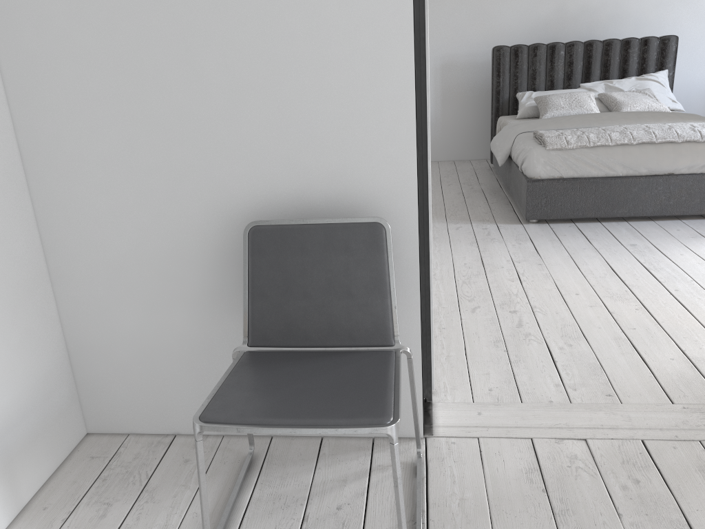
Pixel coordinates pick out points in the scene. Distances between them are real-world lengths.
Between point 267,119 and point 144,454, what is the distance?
119 centimetres

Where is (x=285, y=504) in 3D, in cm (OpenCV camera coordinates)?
(-20, 71, 178)

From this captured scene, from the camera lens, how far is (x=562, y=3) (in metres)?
6.04

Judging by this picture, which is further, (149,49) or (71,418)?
(71,418)

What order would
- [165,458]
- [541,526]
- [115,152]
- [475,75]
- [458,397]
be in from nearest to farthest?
[541,526] < [115,152] < [165,458] < [458,397] < [475,75]

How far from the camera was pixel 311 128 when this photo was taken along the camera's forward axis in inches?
68.3

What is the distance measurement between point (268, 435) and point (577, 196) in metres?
2.93

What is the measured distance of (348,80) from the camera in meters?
1.68

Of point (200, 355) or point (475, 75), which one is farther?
point (475, 75)

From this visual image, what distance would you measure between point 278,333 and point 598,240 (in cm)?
276

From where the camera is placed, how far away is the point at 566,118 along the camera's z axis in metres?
4.89

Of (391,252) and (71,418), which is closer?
(391,252)

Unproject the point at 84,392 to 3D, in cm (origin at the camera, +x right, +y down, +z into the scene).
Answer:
(-93, 45, 213)

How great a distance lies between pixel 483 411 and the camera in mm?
2155

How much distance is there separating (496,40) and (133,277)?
17.4 feet

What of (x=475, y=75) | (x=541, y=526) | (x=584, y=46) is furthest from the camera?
(x=475, y=75)

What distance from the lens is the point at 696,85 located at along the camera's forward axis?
6.17 m

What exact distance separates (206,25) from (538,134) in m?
3.13

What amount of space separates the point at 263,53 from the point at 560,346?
1714 millimetres

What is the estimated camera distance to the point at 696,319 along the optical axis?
2.75m

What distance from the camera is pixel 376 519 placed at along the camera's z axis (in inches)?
67.2

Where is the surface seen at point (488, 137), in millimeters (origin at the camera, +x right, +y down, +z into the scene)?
(1459, -1340, 6551)

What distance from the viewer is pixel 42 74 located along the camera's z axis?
176cm
